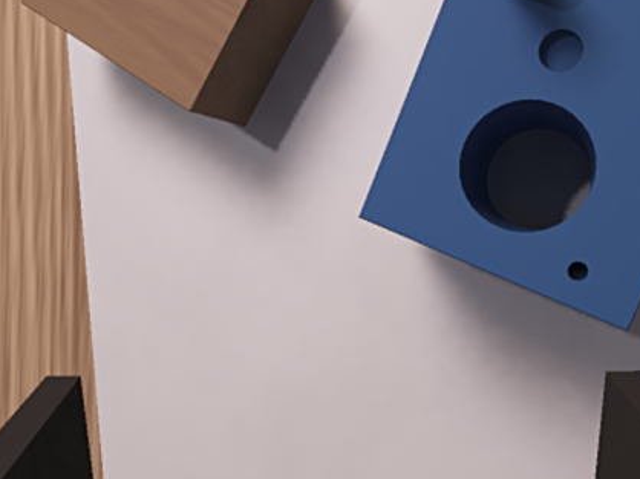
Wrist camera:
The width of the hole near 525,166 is 1.5 inches.
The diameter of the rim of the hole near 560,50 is 0.5 inches.
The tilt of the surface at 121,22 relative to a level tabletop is 0 deg.
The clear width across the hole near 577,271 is 0.2 inches.
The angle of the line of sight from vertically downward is 20 deg.
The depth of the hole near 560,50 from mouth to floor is 0.2 inches.
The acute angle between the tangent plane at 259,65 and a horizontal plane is 90 deg.
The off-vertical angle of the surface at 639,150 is 90 deg.
